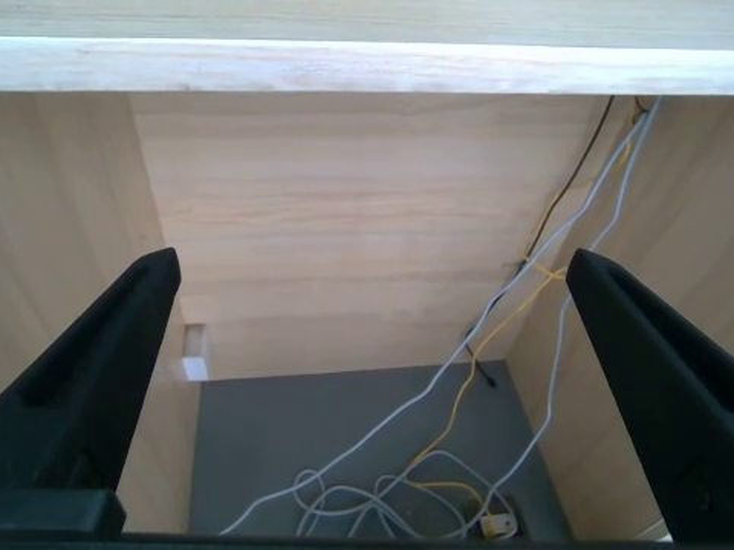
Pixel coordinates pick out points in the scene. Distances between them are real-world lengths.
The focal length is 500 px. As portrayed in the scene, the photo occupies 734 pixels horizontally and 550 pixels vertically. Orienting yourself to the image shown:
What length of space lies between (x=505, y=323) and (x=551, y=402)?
18.7 cm

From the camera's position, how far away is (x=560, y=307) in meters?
0.980

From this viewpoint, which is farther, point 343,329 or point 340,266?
point 343,329

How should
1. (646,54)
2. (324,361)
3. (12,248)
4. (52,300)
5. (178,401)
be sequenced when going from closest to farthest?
(646,54), (12,248), (52,300), (178,401), (324,361)

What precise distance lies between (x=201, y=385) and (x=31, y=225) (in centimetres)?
78.9

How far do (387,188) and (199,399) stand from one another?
620 mm

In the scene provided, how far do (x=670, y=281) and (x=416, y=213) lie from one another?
0.385m

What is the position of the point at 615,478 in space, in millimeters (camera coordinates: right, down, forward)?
(420, 349, 866)

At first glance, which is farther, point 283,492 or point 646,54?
point 283,492

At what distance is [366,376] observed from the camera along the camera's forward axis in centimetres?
113.8

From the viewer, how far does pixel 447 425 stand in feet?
3.579

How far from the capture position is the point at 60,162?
40.5cm

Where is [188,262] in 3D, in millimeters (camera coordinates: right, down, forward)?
(-303, -20, 828)

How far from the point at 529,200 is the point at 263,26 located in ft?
2.490

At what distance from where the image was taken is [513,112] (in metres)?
0.747

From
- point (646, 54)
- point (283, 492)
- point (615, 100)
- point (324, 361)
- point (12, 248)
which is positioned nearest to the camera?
point (646, 54)

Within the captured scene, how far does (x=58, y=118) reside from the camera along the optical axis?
1.337ft

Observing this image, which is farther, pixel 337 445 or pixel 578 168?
pixel 337 445

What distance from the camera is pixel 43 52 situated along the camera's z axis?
0.539 ft

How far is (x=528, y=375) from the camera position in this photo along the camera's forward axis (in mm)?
1104

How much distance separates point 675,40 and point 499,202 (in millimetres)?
668

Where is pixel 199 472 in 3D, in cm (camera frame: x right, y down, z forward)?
(-33.4, 39.4, 96.3)

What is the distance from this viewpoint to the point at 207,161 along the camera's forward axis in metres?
0.701
